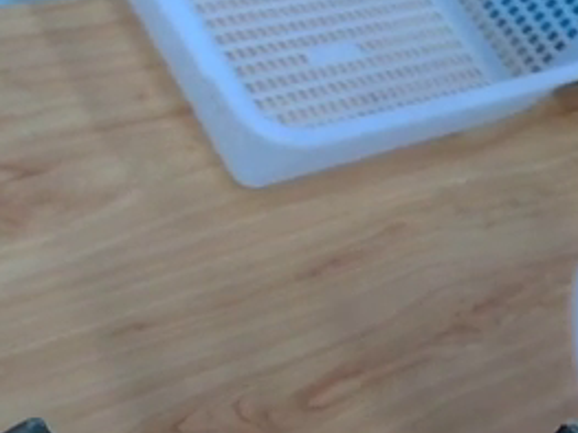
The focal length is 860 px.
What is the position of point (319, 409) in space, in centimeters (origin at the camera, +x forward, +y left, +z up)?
(51.9, -1.9, -11.9)

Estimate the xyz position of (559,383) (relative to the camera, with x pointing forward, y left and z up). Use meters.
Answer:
(0.590, -0.190, -0.117)

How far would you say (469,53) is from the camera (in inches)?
29.47

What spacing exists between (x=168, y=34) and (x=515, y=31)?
30.2 cm

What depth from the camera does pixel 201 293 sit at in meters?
0.54

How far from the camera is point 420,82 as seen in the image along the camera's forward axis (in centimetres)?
70.8

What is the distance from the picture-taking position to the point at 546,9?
27.63 inches

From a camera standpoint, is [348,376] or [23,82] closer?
[348,376]

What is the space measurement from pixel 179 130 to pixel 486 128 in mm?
260

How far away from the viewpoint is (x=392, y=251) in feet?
2.00

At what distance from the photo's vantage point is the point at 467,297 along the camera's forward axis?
606 millimetres

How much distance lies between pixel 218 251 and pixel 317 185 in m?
0.10

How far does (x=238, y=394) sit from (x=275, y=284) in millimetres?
84

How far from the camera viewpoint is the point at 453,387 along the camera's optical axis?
0.56 meters

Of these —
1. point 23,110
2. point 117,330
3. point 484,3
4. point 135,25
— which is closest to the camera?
point 117,330

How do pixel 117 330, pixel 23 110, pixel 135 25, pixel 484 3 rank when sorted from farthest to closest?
pixel 484 3 > pixel 135 25 > pixel 23 110 > pixel 117 330

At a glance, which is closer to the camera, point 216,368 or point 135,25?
point 216,368

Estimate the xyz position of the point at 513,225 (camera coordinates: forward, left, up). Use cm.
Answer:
(66.1, -17.2, -0.8)

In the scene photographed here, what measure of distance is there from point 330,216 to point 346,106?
10.2 cm

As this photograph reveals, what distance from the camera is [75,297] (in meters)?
0.51

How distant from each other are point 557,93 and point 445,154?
0.16m

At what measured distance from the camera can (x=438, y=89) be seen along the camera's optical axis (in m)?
0.71
